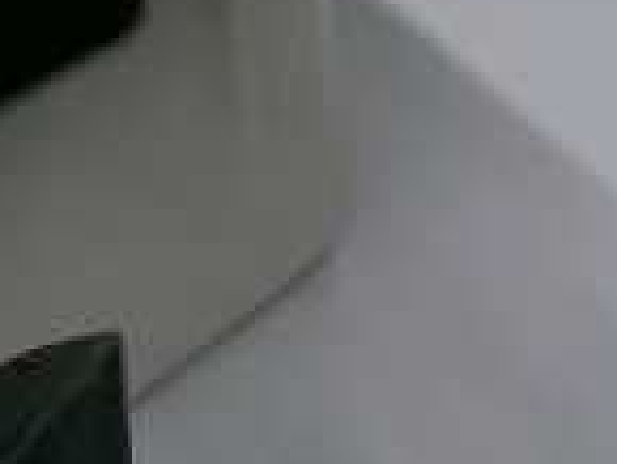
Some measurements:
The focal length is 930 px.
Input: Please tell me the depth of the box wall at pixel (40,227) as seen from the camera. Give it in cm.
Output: roughly 17.0 cm
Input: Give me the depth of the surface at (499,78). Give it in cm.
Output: roughly 27.1 cm
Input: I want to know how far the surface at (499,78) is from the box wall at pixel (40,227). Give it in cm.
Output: roughly 15.1 cm
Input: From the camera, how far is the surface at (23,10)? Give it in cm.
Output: roughly 12.4 cm
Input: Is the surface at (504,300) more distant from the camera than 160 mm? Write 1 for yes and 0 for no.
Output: 1
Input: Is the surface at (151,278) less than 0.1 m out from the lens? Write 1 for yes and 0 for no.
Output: 0
